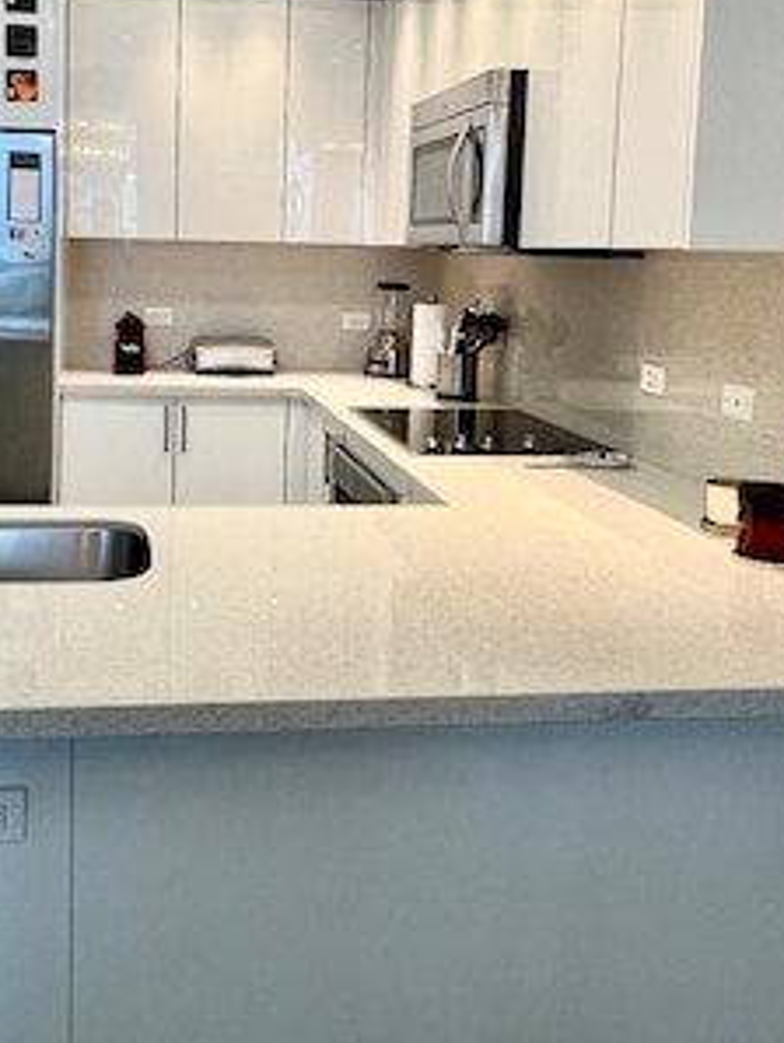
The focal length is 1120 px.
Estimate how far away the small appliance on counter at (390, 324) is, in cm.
438.7
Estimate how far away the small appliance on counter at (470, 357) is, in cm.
366.0
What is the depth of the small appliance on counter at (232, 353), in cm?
413.7
